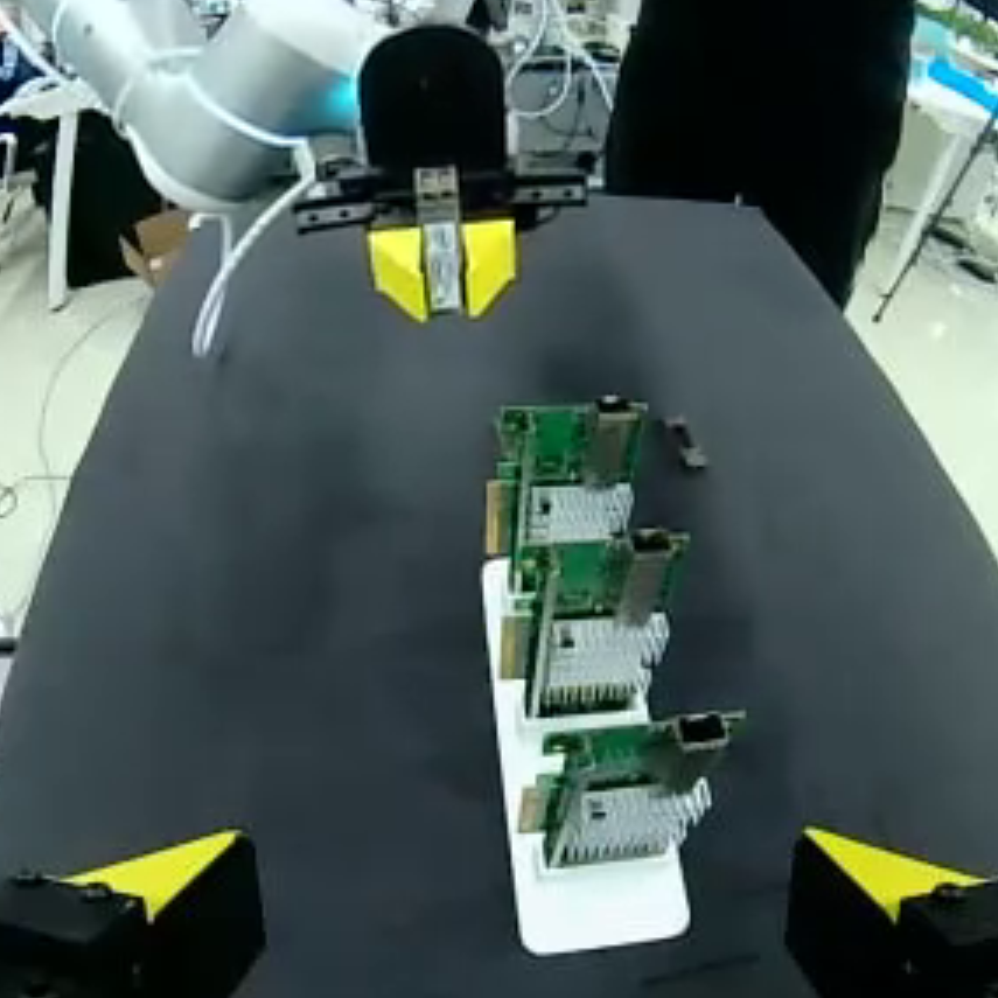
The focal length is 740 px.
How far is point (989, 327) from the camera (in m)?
2.269
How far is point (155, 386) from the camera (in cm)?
53.6
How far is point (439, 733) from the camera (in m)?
0.376
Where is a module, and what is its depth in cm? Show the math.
Pixel: (586, 628)
Edges: (506, 623), (667, 623)
Apparent span = 667 − 506 = 161 px
Actual span ≈ 6.5 cm
Distance from the camera = focal length × actual span ÷ apparent span = 740 × 6.5 ÷ 161 = 29.9 cm
